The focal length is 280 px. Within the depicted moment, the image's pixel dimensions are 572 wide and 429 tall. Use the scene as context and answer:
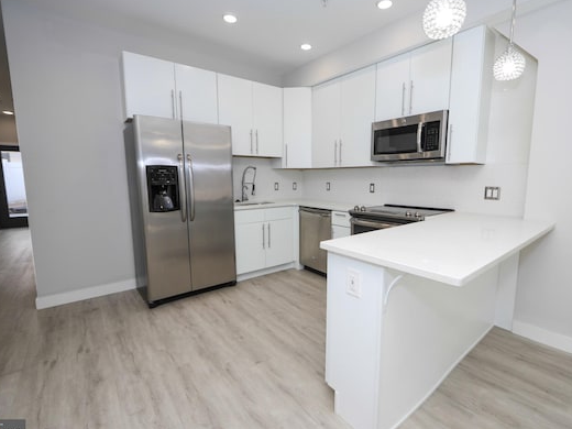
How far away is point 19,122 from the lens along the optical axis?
2693 millimetres

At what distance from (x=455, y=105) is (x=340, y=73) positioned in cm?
147

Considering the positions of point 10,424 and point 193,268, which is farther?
point 193,268

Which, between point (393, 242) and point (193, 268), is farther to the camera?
point (193, 268)

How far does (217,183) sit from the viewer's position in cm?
306

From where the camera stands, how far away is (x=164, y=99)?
297cm

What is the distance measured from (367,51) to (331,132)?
3.11 ft

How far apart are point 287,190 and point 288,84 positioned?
159 centimetres

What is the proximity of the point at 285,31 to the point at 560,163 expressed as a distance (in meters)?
2.69

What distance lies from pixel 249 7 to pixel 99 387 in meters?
3.09

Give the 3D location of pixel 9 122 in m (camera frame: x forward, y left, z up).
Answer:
(7.04, 6.52, 2.18)

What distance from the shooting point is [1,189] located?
719 centimetres

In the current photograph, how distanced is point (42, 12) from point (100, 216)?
1925mm

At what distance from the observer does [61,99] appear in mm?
2827

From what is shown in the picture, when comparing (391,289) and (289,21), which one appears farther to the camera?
(289,21)

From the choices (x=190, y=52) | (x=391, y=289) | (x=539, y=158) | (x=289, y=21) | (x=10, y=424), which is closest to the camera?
(x=391, y=289)

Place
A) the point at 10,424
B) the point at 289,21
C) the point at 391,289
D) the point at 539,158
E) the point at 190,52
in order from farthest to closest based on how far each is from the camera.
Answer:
the point at 190,52 > the point at 289,21 > the point at 539,158 > the point at 10,424 > the point at 391,289

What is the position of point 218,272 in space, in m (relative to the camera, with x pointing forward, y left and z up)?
(3.21, 0.74, -0.64)

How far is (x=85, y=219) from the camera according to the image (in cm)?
303

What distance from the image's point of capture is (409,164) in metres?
2.80

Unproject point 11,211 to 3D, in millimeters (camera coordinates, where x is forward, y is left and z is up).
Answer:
(7360, 6733, 77)

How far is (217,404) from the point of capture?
5.42ft

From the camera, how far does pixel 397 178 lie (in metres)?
3.14
